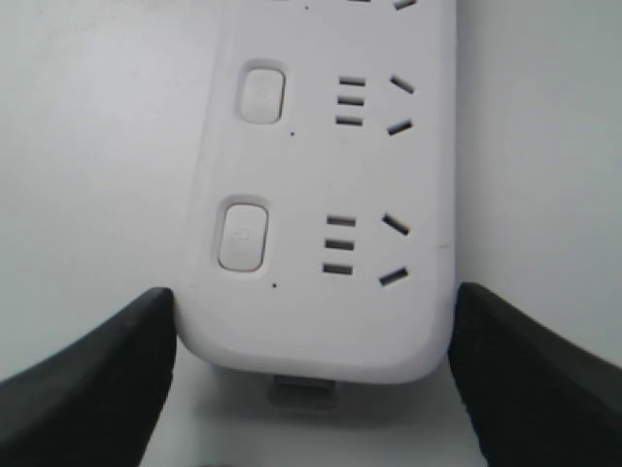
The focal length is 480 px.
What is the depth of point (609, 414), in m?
0.062
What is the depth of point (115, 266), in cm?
14.5
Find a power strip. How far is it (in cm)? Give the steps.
Pixel: (318, 268)
Opposite edges: (194, 190), (453, 191)
Size in pixels = √((453 − 194)² + (191 − 190)²) = 259 px
Actual size ≈ 6.1 cm
Depth = focal length × actual size ÷ size in pixels = 480 × 6.1 ÷ 259 = 11.3 cm
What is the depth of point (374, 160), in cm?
11.3
